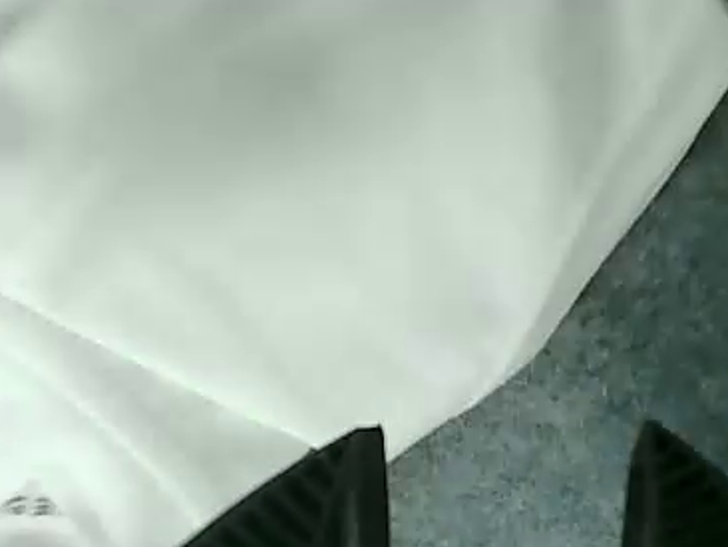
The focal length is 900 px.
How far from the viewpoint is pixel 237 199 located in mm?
180

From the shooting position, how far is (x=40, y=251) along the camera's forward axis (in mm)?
176

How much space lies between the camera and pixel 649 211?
0.180m

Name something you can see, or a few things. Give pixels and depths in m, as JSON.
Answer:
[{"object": "white shirt", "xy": [263, 122], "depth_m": 0.179}]

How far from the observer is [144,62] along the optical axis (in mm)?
179

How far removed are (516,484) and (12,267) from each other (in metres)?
0.114

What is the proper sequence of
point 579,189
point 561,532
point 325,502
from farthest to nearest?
point 561,532 > point 579,189 > point 325,502

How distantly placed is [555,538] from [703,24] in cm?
11.5

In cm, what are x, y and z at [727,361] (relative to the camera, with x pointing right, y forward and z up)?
(7.8, 18.6, -1.9)

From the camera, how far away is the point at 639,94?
171 millimetres

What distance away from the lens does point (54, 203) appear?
177 millimetres

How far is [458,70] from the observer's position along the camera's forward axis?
0.569 ft

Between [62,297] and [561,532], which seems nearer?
[62,297]

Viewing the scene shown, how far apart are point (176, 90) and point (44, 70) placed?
0.082ft

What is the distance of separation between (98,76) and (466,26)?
2.80 inches

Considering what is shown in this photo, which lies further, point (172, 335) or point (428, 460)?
point (428, 460)

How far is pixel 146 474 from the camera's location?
184mm

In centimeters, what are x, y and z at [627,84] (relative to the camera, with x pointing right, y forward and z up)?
(5.1, 17.1, 3.6)
